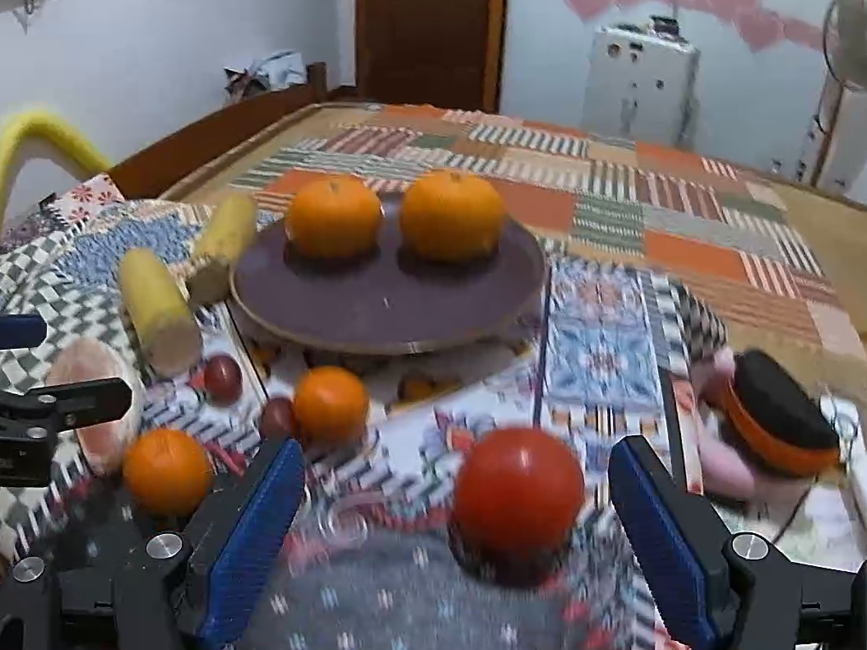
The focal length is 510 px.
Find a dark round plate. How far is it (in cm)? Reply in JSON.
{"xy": [383, 301], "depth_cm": 29.8}
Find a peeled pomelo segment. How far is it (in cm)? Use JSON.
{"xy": [86, 360], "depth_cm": 22.2}
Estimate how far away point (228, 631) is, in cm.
6.0
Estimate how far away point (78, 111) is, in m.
1.11
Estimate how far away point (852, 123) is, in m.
1.42
